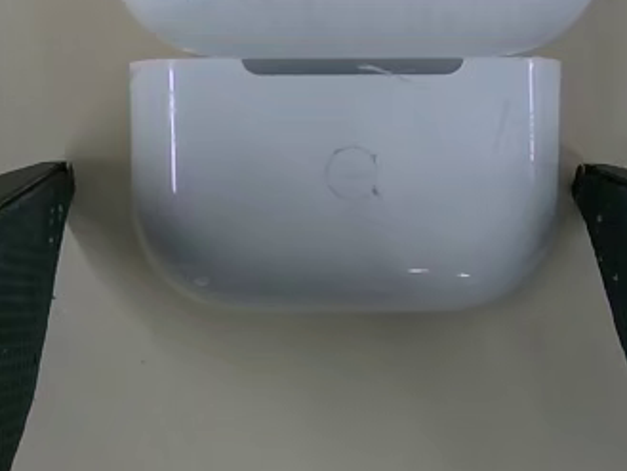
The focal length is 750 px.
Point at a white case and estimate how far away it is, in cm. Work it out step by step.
Pixel: (347, 191)
Edges: (131, 84), (556, 80)
Span in the image = sqrt((556 - 131)^2 + (84 - 80)^2) = 425 px
Real span: about 5.1 cm
Depth = focal length * real span / span in the image = 750 * 5.1 / 425 = 9.0 cm
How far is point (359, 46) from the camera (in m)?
0.076
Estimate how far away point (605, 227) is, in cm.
8.3
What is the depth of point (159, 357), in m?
0.099
